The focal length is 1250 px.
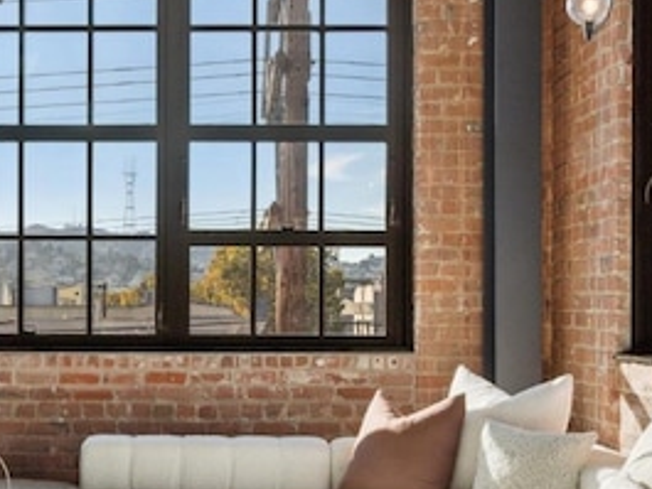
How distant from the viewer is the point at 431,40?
21.9ft

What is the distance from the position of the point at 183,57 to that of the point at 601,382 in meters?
2.72

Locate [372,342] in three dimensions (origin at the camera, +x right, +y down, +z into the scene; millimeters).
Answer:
(244, 524, 6679)

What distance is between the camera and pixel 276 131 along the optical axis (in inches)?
263

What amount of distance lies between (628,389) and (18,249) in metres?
3.18

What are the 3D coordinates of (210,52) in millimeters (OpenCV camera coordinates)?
(-623, -1028, 6715)

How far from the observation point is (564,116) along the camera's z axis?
254 inches

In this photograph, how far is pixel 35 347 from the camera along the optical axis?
6.53 meters

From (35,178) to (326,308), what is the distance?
1703 mm

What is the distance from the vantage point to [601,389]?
581 centimetres

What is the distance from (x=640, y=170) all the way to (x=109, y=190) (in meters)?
2.71

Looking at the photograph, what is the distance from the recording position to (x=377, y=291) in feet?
22.0

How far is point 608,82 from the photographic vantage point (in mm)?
5819

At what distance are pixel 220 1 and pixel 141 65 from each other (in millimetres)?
542

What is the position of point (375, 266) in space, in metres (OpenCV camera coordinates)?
(0.26, 0.12, 6.73)

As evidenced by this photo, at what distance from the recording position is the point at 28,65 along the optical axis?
6.64 m

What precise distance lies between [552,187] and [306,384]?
5.32ft

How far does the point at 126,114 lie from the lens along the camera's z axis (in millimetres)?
6664
